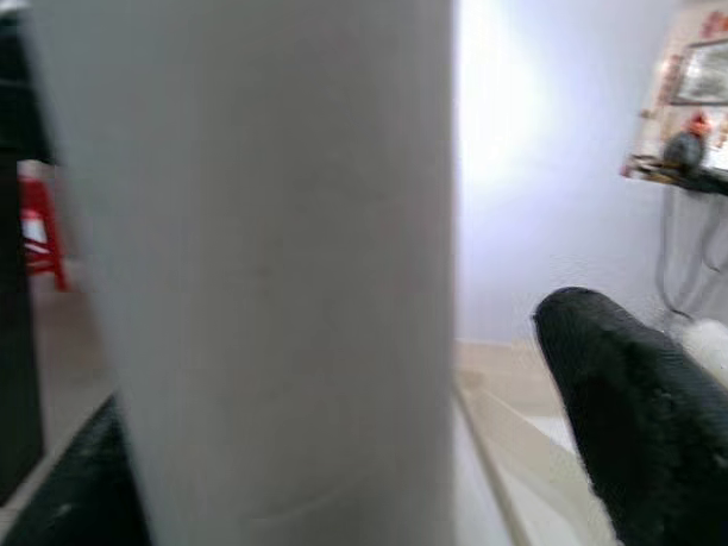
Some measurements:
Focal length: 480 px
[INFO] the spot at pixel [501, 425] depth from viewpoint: 36.9 centimetres.
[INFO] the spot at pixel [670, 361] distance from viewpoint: 6.4 centimetres.
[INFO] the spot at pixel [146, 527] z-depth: 6.5 centimetres.
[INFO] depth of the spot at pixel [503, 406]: 37.8 centimetres.
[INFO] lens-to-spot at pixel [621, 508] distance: 6.8 centimetres.
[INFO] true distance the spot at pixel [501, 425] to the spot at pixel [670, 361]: 32.8 centimetres.
